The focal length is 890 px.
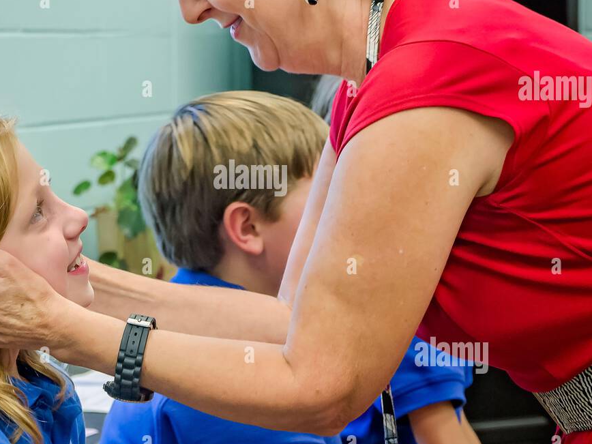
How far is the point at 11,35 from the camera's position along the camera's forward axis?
221 centimetres

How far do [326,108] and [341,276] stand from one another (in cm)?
106

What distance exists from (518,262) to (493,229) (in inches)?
1.8

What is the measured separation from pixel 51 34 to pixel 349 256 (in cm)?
169

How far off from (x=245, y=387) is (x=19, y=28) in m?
1.60

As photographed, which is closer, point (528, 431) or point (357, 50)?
point (357, 50)

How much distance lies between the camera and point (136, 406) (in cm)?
133

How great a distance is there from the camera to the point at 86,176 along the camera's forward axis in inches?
96.6

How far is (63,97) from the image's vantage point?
238cm

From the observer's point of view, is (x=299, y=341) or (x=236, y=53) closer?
(x=299, y=341)

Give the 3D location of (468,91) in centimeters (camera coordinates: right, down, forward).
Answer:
(17, -13, 87)

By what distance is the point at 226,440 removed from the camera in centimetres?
124

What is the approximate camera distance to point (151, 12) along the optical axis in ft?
8.80

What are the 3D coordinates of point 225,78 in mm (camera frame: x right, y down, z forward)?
(-240, -490, 3027)

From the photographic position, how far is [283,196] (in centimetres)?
153

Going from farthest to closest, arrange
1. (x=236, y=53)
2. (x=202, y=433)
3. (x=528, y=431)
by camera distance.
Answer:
(x=236, y=53) → (x=528, y=431) → (x=202, y=433)

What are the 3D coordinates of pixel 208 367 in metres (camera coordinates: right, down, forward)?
(-0.09, 0.15, 0.94)

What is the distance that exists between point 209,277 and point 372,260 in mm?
673

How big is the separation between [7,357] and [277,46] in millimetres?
519

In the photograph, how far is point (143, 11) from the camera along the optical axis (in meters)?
2.66

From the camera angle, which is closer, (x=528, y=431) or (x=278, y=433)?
(x=278, y=433)

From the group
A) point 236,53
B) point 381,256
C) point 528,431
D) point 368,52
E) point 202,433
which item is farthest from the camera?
point 236,53

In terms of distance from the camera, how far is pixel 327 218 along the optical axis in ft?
2.99
